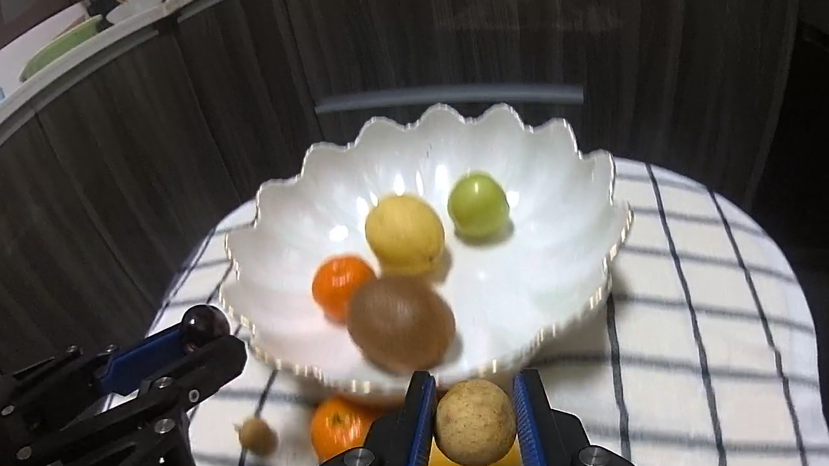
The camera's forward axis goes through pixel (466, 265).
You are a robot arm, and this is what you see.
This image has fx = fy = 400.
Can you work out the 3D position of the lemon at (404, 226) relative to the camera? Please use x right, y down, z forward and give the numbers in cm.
(-4.7, -3.4, 26.7)

